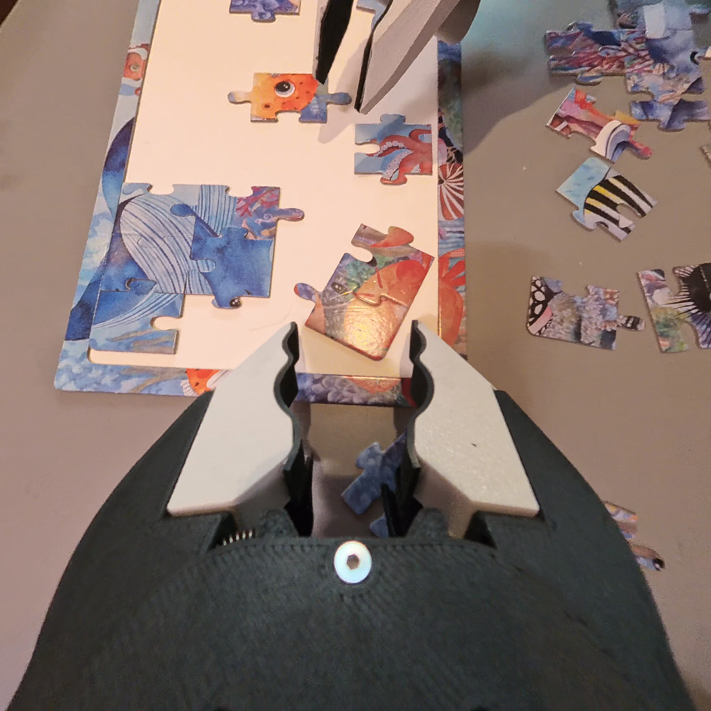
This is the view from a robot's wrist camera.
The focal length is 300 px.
Tell me the distance from the viewpoint to the point at column 601, row 484.
Roughly 14.7 centimetres.
What is the true 3D distance from the point at column 293, row 128 to the point at column 299, row 505?
Somewhere around 21.8 centimetres.
For the log: distance between the point at column 375, row 608 and the point at column 355, row 213?
Estimated: 17.7 centimetres.
Let me know whether the point at column 426, row 81 is farther from the camera than 50 centimetres.
no
If I'm looking through this camera, how far away is the point at column 355, row 213?
Approximately 17.5 centimetres.
